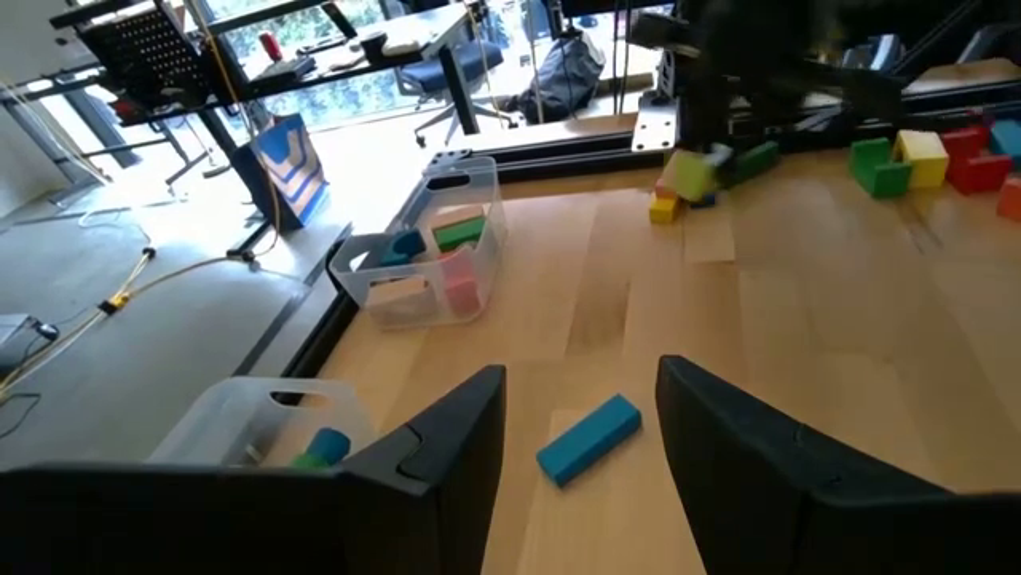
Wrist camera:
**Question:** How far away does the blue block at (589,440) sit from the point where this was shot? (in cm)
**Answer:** Roughly 35.2 centimeters.

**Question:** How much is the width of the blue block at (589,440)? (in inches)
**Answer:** 1.1 inches wide.

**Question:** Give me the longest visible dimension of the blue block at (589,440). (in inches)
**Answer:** I'd say 3.1 inches.

